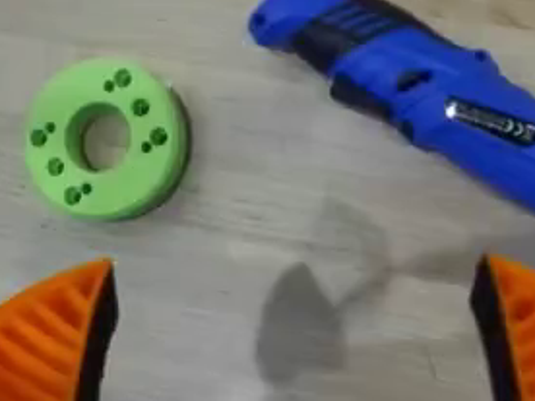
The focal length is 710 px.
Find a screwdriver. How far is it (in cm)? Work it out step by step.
Location: (448, 95)
Opposite edges: (431, 153), (487, 55)
Size in the image = sqrt((487 - 431)^2 + (153 - 55)^2) = 113 px
Physical size ≈ 5.5 cm
Depth = focal length * physical size / size in the image = 710 * 5.5 / 113 = 34.6 cm
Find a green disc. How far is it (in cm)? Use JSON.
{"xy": [105, 136], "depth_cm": 40.2}
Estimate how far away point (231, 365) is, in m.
0.385
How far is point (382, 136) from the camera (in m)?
0.378
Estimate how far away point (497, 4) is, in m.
0.372
